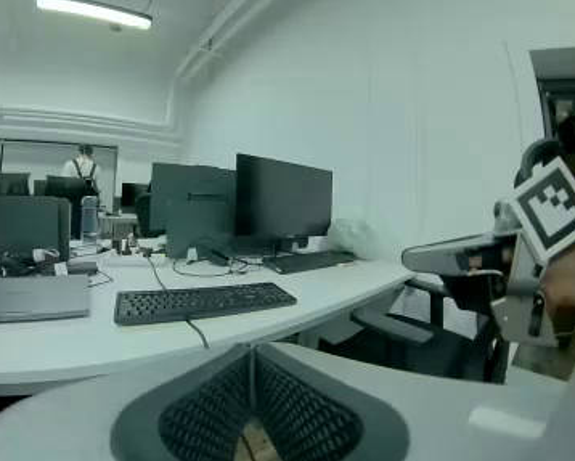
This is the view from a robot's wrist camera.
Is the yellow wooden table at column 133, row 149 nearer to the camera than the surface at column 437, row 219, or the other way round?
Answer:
Yellow wooden table not found.
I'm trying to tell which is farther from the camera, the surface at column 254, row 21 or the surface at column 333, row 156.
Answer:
The surface at column 254, row 21.
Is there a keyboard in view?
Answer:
Yes.
